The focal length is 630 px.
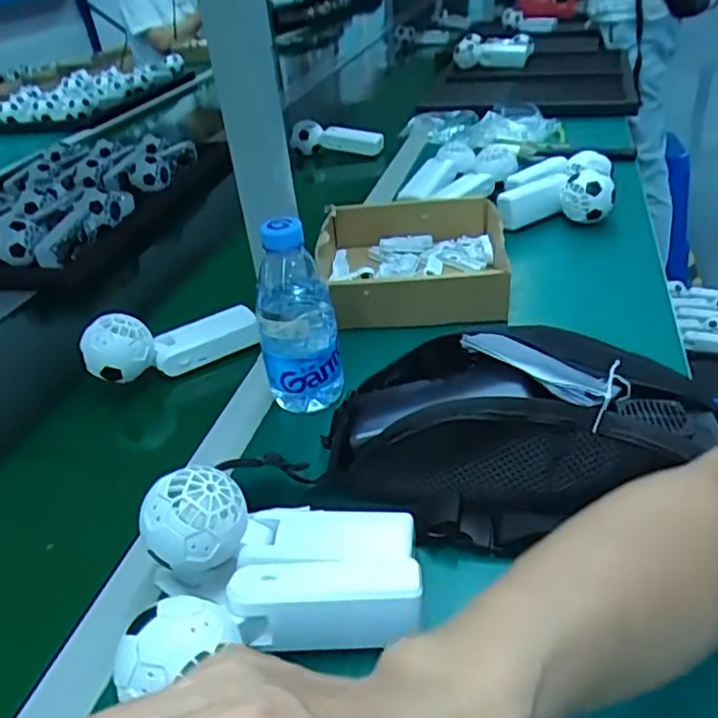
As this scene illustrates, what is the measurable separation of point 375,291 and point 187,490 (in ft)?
1.001

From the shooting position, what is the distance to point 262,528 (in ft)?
1.332

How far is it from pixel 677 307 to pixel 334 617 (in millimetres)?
1523

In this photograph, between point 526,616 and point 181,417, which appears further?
point 181,417

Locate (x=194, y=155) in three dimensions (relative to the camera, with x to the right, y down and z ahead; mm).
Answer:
(-292, -362, 1122)

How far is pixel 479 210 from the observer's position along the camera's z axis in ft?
2.538

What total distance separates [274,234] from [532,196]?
17.37 inches

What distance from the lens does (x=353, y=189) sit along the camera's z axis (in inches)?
46.99

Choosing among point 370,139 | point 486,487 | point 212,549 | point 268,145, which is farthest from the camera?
point 370,139

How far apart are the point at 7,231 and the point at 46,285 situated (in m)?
0.080

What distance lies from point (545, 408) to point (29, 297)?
69.0 cm

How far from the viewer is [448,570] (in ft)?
1.342

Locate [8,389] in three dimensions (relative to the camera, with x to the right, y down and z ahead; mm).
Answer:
(-505, 43, 908)

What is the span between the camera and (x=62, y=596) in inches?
21.92

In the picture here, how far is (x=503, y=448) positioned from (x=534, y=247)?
0.444 m

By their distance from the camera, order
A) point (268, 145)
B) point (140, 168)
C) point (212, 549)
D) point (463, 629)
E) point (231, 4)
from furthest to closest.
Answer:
point (140, 168) → point (268, 145) → point (231, 4) → point (212, 549) → point (463, 629)

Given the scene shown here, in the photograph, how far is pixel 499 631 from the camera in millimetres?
227

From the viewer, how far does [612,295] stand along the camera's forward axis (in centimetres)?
81.9

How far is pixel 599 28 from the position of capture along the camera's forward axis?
6.123ft

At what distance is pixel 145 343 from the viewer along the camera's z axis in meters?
0.586

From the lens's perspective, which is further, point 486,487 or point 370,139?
point 370,139

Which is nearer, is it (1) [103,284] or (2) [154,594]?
(2) [154,594]

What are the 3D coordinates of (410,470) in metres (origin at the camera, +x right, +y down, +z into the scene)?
(0.035, 0.075, 0.427)
